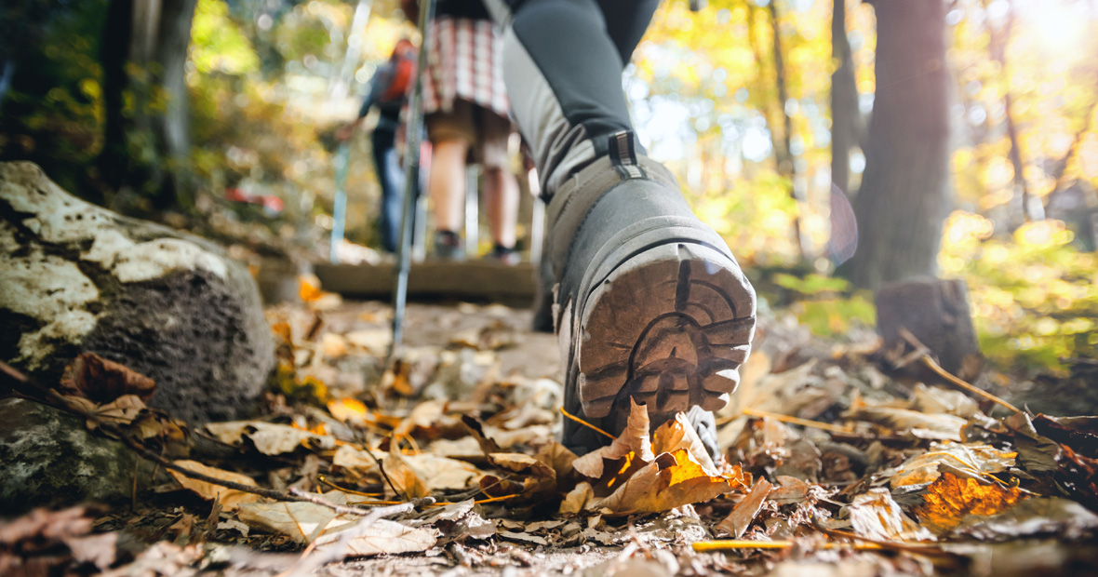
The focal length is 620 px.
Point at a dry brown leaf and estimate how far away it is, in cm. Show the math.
Pixel: (664, 486)
Edge pixels: (589, 503), (729, 479)
Apparent size = √((729 − 589)² + (503 − 479)²) = 142 px
Physical size ≈ 7.1 cm
Distance from the camera = focal length × physical size / apparent size = 620 × 7.1 / 142 = 31.0 cm
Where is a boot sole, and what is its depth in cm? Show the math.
Pixel: (665, 332)
Edge pixels: (580, 400), (740, 273)
Apparent size = √((740 − 580)² + (400 − 273)²) = 204 px
Physical size ≈ 10.5 cm
Distance from the camera = focal length × physical size / apparent size = 620 × 10.5 / 204 = 31.9 cm
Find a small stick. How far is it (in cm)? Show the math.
Pixel: (773, 545)
Edge pixels: (691, 545), (880, 547)
Apparent size = √((880 − 691)² + (547 − 545)²) = 189 px
Physical size ≈ 7.9 cm
Distance from the camera = focal length × physical size / apparent size = 620 × 7.9 / 189 = 25.9 cm
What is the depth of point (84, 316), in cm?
38.7
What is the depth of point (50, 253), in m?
0.40
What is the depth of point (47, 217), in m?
0.41
